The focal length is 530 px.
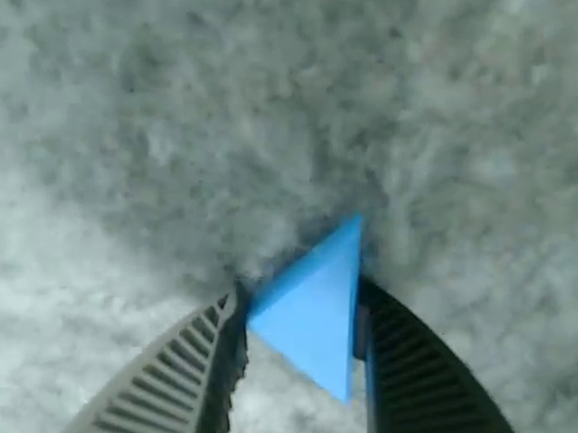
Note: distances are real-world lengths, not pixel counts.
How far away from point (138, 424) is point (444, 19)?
0.077 metres

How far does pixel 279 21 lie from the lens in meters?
0.077

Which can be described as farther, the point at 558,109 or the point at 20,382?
the point at 20,382

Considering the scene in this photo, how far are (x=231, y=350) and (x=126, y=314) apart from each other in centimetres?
2.4

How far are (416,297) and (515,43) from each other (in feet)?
0.162

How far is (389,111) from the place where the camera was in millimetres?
84

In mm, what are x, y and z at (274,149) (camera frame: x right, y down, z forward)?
(-2, -11, 88)

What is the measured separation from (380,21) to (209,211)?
4.2 cm

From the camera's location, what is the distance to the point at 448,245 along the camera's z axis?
0.097 meters

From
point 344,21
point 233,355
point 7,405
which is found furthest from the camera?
point 7,405

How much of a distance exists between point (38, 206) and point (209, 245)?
1.20 inches

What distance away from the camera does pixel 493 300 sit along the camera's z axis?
10.5 cm

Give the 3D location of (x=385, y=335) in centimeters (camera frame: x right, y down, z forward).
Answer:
(1.9, 2.3, 10.2)

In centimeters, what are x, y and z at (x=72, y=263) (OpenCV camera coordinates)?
(-4.1, 0.9, 10.2)

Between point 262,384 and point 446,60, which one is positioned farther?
point 262,384

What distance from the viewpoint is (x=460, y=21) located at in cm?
7.8

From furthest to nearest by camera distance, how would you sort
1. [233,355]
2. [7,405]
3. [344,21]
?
[7,405] > [233,355] > [344,21]

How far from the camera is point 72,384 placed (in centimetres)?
12.0

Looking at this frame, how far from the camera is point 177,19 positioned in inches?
3.05

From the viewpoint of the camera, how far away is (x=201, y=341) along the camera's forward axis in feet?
0.330

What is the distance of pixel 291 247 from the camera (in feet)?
0.324

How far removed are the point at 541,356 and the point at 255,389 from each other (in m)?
0.063

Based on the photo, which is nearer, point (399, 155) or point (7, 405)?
point (399, 155)
